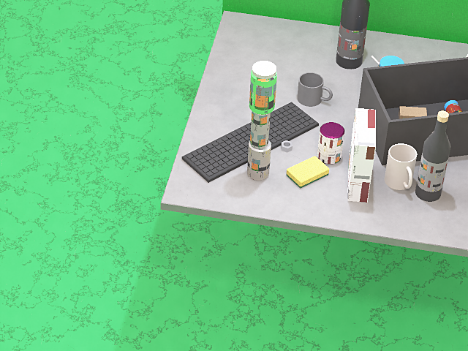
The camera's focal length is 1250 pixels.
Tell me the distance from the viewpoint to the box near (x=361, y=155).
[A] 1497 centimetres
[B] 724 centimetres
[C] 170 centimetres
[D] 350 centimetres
D
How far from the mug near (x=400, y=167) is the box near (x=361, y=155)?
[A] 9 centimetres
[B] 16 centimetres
B
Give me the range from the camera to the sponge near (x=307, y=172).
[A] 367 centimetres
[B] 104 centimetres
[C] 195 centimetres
A
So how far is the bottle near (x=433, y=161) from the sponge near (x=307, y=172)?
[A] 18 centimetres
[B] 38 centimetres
B
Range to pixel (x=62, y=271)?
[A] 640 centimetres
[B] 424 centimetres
B
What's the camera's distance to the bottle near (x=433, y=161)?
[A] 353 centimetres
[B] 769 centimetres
A
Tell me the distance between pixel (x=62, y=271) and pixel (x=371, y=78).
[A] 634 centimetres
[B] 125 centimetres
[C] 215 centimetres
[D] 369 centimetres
B
